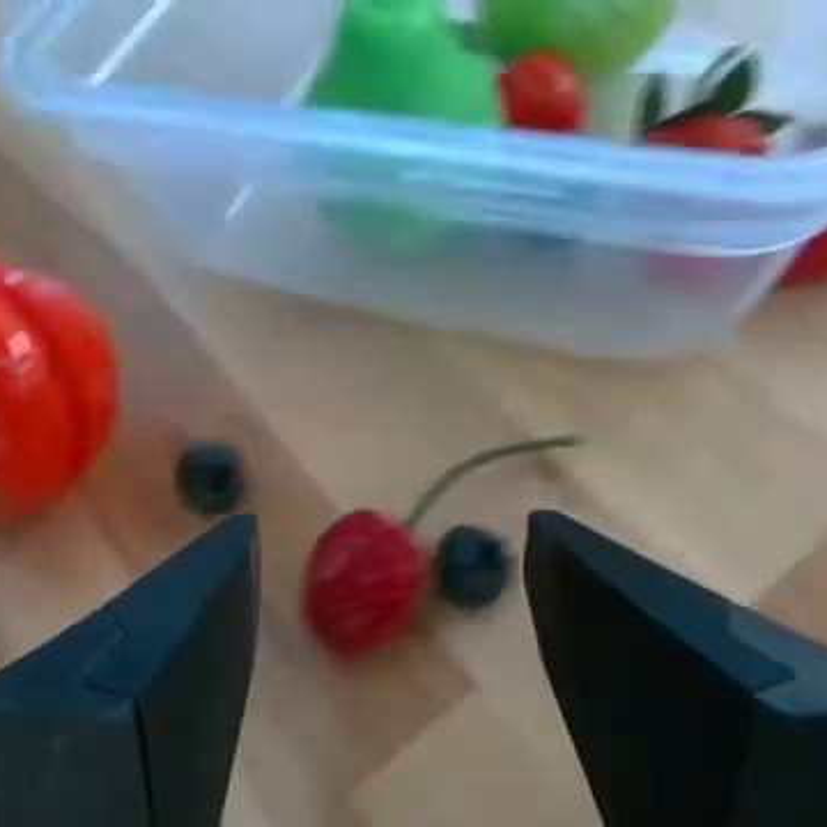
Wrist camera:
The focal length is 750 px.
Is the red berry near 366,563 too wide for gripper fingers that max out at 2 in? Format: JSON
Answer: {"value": false}
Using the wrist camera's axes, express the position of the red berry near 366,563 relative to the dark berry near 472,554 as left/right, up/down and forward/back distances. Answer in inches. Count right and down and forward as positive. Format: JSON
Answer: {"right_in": -0.8, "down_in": 0.0, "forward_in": -0.2}
